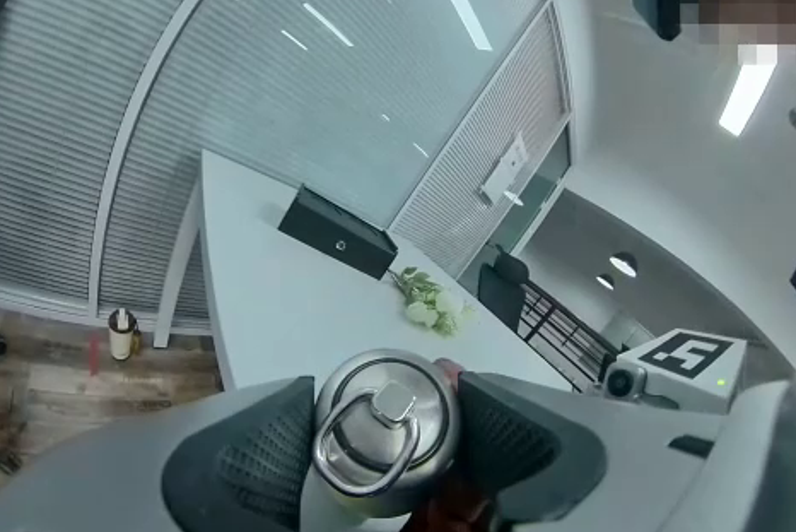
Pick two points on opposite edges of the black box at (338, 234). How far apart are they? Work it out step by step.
Real span ≈ 23.9 cm
Opposite edges: (289, 207), (390, 264)
Span in pixels = sqrt((390 - 289)^2 + (264 - 207)^2) = 116 px
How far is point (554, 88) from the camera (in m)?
1.47
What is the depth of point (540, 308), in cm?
263.6
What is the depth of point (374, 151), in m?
0.99
